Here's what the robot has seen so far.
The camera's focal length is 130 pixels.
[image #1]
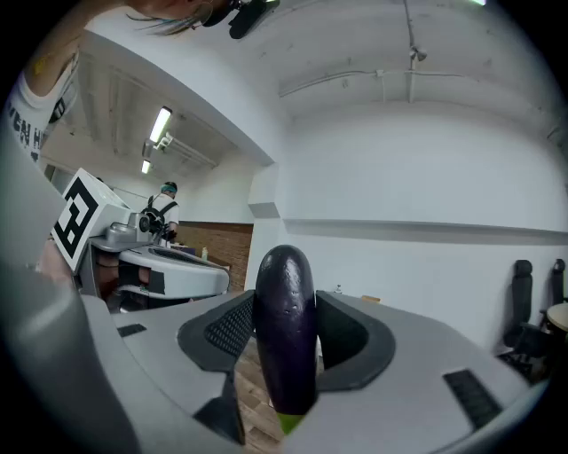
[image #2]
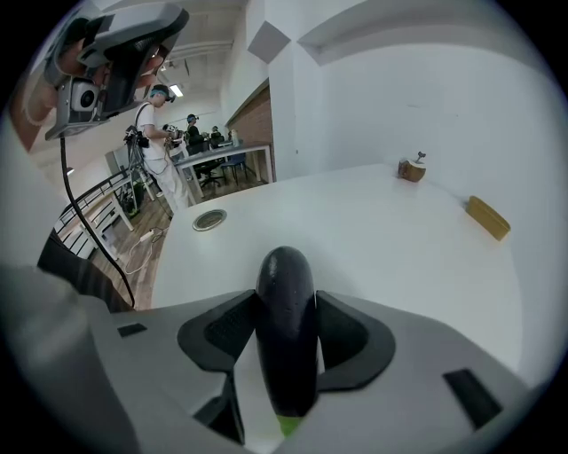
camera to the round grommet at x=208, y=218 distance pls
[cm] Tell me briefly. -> Somewhere near 25cm.
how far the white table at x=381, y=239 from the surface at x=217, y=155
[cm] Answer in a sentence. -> It's about 211cm.
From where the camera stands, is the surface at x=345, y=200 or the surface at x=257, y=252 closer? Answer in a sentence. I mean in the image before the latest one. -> The surface at x=345, y=200 is closer.
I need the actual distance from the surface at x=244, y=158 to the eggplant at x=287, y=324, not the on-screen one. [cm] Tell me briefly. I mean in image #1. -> Estimated: 343cm.
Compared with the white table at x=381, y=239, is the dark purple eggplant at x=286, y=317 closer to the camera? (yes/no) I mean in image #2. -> Yes
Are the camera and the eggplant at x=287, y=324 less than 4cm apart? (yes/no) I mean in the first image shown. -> No
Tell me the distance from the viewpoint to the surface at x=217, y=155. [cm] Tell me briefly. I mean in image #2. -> 166cm from the camera.
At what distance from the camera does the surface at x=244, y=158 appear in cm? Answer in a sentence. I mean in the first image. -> The surface at x=244, y=158 sits about 292cm away.
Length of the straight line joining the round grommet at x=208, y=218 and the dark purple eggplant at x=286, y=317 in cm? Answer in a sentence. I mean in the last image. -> The distance is about 24cm.
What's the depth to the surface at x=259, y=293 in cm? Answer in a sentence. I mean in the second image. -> It's 10cm away.
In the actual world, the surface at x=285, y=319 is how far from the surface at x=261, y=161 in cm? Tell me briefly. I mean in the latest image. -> 290cm
